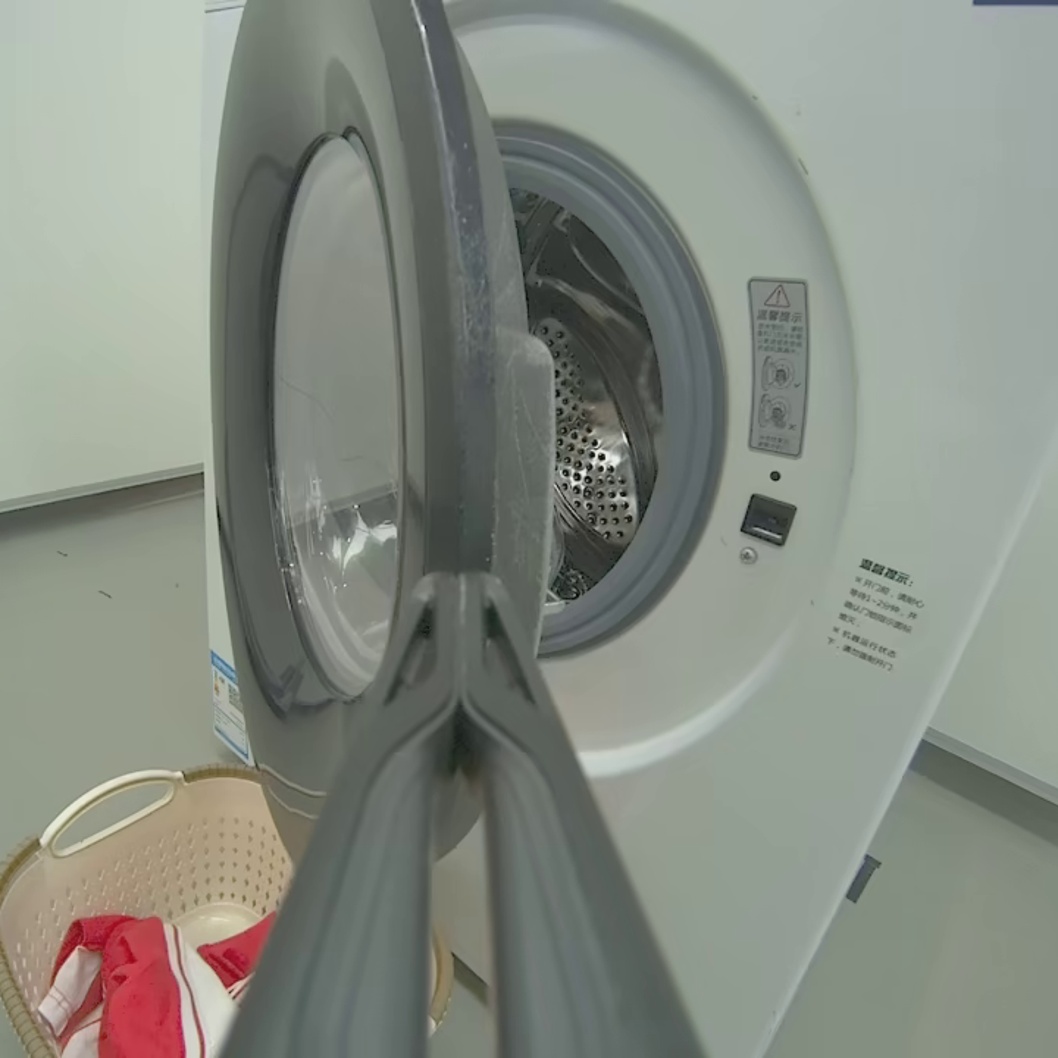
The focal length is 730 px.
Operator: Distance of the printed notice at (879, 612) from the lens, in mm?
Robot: 301
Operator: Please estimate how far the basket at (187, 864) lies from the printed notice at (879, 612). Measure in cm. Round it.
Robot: 52
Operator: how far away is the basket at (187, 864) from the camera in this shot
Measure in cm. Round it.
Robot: 58
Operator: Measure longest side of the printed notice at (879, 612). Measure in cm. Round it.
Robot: 4
